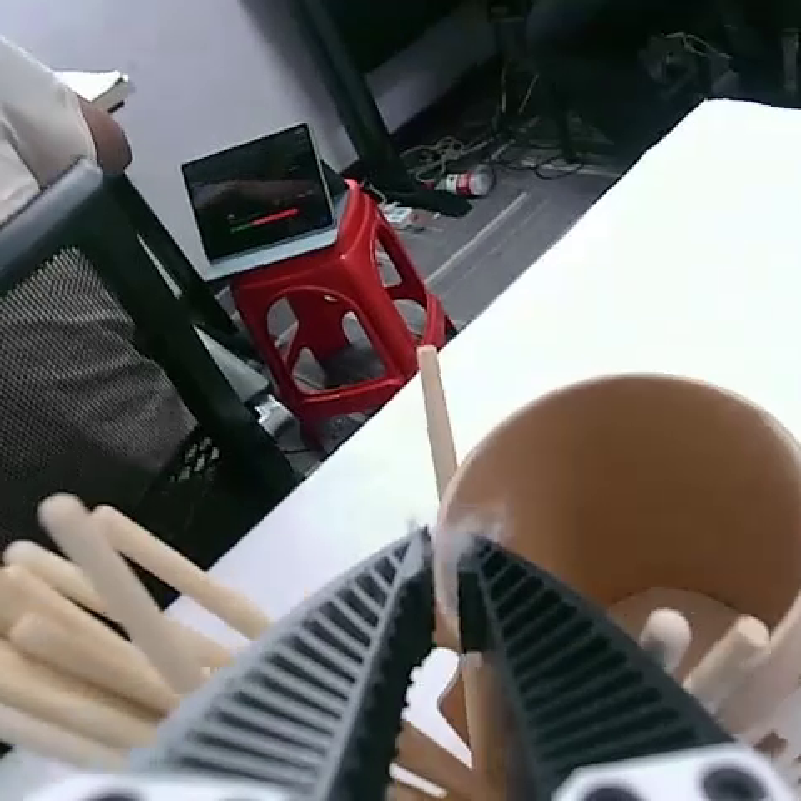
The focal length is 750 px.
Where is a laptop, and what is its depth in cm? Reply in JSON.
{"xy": [261, 199], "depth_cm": 129.8}
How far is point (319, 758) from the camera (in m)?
0.082
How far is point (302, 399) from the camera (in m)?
1.468
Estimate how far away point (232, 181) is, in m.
1.296
